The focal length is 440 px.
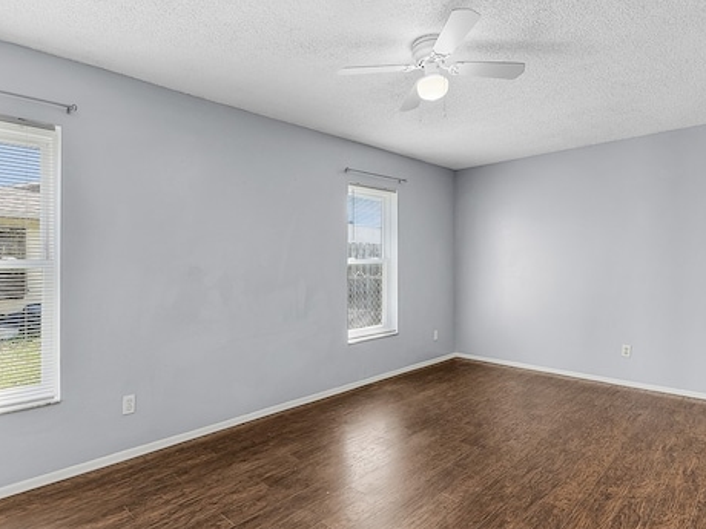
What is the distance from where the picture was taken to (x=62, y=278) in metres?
2.60

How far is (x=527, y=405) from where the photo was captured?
12.8 feet

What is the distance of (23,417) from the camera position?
2.43 metres

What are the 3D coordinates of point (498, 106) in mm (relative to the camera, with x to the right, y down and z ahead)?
(1153, -1253, 3520)

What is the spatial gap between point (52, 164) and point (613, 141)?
16.1 ft

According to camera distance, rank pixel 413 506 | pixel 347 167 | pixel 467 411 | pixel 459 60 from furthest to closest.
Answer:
pixel 347 167 > pixel 467 411 > pixel 459 60 > pixel 413 506

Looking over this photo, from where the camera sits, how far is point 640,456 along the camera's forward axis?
9.41 feet

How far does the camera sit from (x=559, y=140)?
14.7 ft

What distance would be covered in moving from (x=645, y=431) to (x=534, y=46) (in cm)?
287

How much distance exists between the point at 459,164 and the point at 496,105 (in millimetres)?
2091

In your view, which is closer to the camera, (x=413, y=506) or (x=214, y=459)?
(x=413, y=506)

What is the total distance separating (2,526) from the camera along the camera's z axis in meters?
2.08

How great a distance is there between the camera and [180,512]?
2.22 m

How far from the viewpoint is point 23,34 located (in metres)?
2.38

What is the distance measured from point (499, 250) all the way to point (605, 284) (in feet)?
4.07

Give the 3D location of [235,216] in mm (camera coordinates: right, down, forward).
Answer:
(-930, -373, 3476)

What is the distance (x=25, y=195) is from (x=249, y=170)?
1529mm

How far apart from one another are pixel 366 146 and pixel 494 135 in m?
1.29

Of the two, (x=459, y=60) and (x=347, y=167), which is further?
(x=347, y=167)

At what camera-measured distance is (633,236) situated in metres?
4.46

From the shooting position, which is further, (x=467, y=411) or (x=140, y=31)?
(x=467, y=411)

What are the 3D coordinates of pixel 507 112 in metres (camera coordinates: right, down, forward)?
(1.28, -1.25, 3.66)

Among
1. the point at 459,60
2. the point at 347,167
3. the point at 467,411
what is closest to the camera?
the point at 459,60
